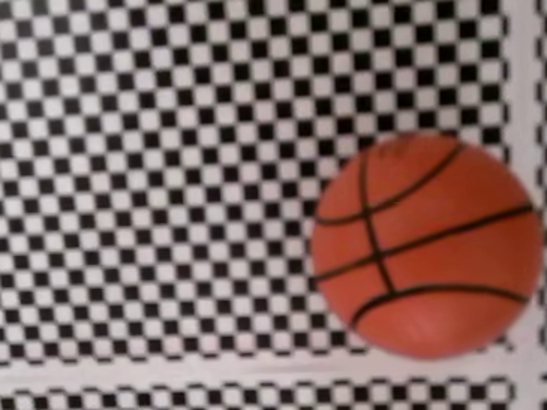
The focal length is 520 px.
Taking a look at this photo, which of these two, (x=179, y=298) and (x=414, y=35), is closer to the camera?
(x=414, y=35)

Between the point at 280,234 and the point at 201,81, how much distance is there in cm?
6.1

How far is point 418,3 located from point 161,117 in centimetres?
9.7

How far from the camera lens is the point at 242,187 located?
188 mm

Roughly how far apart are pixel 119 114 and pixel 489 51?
130 millimetres

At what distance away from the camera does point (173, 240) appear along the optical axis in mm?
194

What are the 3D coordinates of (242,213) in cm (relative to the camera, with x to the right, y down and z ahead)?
(-1.1, 0.3, 18.9)

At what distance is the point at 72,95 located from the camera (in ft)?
0.62

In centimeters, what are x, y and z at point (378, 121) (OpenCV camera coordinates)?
(3.6, -2.9, 17.8)

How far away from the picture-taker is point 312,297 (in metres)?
0.19

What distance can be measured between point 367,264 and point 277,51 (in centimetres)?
8.7

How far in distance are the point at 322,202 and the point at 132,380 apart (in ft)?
0.37

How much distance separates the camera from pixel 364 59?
0.575 ft

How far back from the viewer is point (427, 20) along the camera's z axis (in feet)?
0.56

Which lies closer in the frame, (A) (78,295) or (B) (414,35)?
(B) (414,35)

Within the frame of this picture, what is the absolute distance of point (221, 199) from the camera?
0.621ft

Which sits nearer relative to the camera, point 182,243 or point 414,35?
point 414,35

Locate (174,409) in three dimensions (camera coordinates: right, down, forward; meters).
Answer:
(-0.038, 0.079, 0.205)

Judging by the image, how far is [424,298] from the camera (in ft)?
0.41

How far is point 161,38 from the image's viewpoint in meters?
0.18

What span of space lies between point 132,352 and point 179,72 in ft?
0.35
